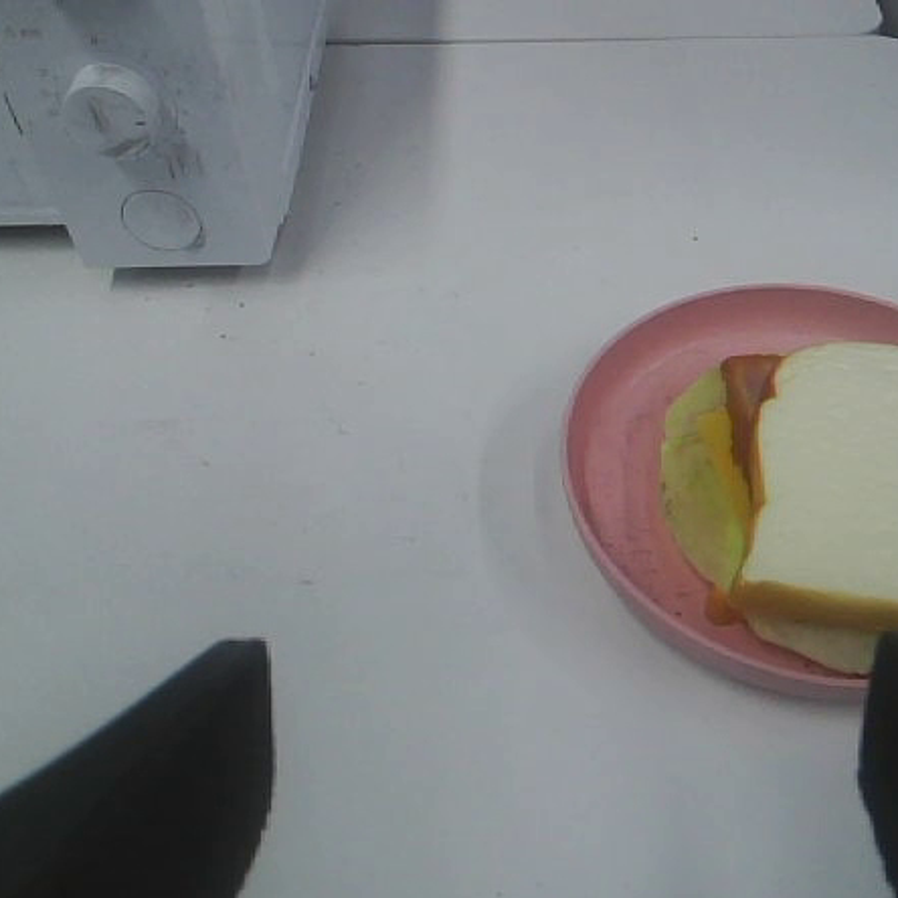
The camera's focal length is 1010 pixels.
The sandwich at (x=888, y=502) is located 27.9 cm from the end effector's fingertips.
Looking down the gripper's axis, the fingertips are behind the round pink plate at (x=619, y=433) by 32.1 cm.
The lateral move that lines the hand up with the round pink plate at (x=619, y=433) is 3.0 cm right.
